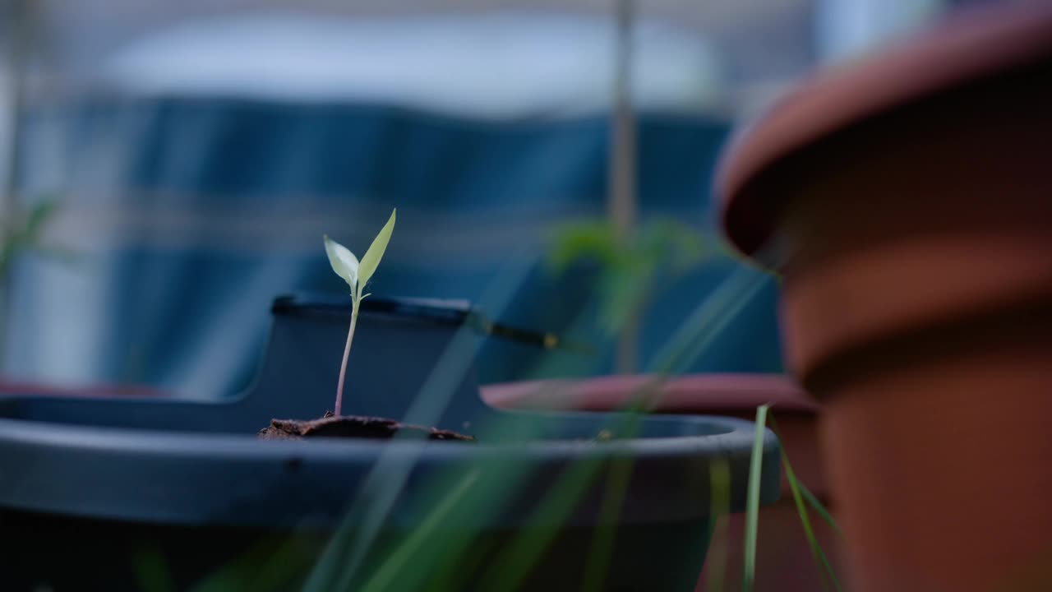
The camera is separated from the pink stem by 14.4 inches.
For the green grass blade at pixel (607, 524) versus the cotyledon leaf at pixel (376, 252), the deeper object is the cotyledon leaf.
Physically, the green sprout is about 2.5 inches in length.
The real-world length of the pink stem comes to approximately 1.4 inches.
